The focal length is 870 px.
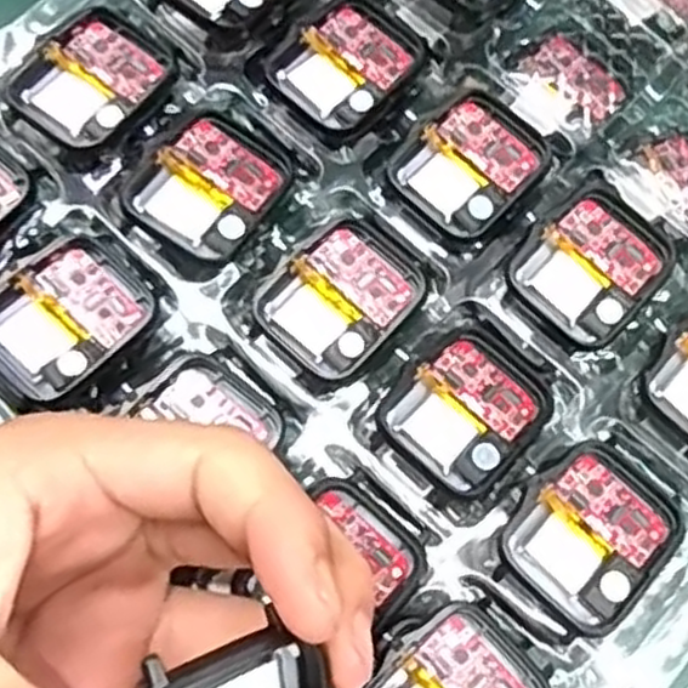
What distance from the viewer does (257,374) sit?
0.802ft

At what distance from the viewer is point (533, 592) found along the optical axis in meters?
0.219

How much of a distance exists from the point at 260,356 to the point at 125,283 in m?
0.044

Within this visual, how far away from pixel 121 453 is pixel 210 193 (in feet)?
0.345

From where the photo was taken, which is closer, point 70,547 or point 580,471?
point 70,547

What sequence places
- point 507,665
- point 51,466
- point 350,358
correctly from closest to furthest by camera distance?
point 51,466 < point 507,665 < point 350,358

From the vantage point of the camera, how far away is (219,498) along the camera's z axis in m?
0.169

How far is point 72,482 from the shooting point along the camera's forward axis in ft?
0.579

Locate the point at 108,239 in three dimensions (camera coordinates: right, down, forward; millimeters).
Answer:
(-66, -30, 258)

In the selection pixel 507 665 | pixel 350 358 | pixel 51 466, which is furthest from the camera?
pixel 350 358

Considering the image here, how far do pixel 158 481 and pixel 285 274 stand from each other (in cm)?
9.1

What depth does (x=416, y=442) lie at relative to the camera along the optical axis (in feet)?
0.761

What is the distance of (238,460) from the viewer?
0.560 ft

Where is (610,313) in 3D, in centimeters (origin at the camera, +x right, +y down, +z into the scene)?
(7.6, -0.9, 24.0)

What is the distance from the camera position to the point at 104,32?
272 millimetres

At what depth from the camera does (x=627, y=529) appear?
0.724ft

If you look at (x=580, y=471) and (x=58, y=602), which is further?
(x=580, y=471)

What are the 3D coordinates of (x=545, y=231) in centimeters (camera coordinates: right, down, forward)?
(5.9, -3.3, 24.9)

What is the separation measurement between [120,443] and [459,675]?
0.335 ft

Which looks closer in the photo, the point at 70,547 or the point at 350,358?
the point at 70,547

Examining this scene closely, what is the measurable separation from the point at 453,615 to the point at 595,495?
4.8 centimetres

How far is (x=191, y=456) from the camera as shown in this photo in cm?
17.5

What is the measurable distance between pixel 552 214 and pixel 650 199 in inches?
1.29
